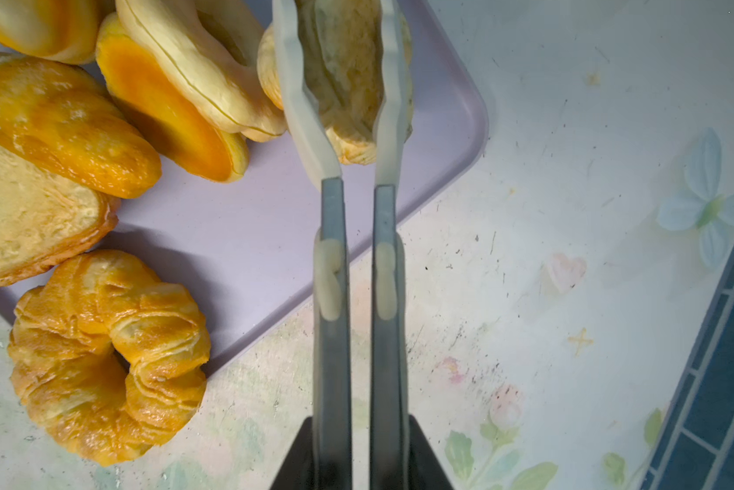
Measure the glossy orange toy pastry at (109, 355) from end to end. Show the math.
True span: about 13.0 cm
Endpoints: (48, 280), (174, 434)
Apparent span = sqrt((174 - 48)^2 + (434 - 280)^2) = 199 px
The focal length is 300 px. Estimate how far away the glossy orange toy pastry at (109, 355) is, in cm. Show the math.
Depth = focal length * true span / apparent span = 300 * 13.0 / 199 = 19.6 cm
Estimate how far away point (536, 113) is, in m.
0.239
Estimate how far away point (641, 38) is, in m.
0.234
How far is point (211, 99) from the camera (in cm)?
14.2
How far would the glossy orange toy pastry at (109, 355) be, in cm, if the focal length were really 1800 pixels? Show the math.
Depth = focal length * true span / apparent span = 1800 * 13.0 / 199 = 117.6 cm
